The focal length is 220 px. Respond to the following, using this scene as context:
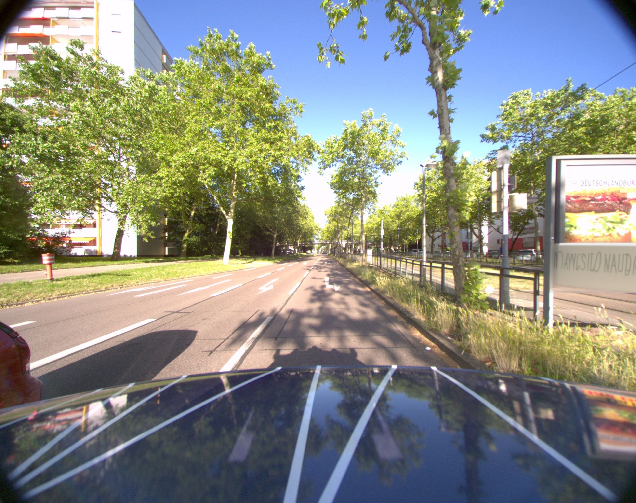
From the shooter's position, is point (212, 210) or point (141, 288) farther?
point (212, 210)

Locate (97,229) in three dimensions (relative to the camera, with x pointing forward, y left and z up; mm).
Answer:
(33804, 33652, 3755)

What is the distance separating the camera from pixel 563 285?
10.4ft

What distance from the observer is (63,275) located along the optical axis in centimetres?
1237

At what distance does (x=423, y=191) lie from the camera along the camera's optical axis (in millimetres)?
7860

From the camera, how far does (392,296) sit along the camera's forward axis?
690cm

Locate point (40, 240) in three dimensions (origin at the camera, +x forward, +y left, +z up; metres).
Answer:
(16.98, 21.22, 0.99)

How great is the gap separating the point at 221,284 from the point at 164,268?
7.55 meters

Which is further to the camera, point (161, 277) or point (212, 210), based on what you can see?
point (212, 210)

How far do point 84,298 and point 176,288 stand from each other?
10.4 ft

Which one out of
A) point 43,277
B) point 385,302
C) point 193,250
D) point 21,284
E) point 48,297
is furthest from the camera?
point 193,250

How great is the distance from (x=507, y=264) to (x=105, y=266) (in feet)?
79.2

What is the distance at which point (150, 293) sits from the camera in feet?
32.9

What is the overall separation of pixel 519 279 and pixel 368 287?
564 centimetres

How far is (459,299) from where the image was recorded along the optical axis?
13.5 ft

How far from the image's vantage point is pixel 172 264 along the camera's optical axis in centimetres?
2050

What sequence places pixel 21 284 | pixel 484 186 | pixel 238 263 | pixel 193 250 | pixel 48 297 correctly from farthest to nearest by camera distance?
pixel 193 250
pixel 484 186
pixel 238 263
pixel 21 284
pixel 48 297

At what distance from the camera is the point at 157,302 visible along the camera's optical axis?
819cm

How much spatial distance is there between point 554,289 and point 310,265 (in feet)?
79.0

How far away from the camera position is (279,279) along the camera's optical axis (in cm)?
1424

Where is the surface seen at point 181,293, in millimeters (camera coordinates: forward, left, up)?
(9914, 6095, -1757)

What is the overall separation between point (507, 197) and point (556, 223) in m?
2.69

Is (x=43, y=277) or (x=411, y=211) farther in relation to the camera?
(x=411, y=211)
